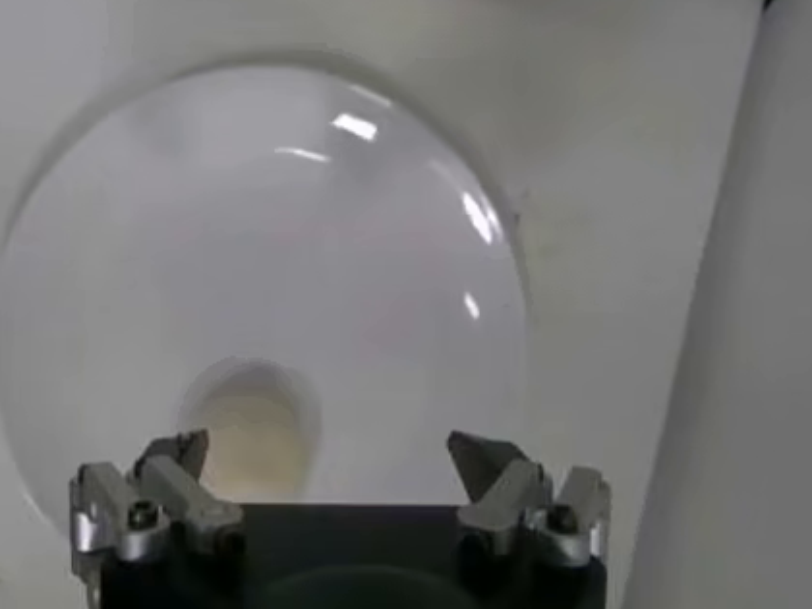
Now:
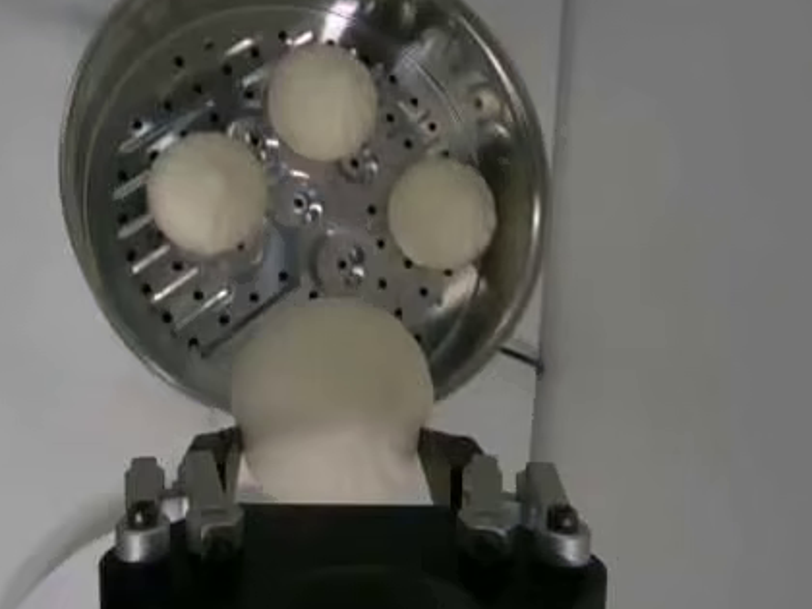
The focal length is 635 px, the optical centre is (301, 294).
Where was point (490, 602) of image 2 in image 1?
on the gripper
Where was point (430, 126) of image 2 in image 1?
out of view
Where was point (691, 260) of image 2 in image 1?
out of view
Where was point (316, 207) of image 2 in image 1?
out of view
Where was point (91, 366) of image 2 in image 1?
out of view
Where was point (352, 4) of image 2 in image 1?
out of view
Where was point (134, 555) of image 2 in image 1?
on the gripper
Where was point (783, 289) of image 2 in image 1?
out of view
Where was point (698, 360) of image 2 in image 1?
out of view
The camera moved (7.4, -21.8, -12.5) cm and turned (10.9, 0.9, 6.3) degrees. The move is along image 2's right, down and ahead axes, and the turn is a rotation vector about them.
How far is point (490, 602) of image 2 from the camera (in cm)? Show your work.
In image 1: it moves with the camera, so can't triangulate
Depth by eye ≈ 13.5 cm
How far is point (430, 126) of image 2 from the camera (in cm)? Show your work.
In image 1: out of view, so can't triangulate
Depth by eye ≈ 46.9 cm
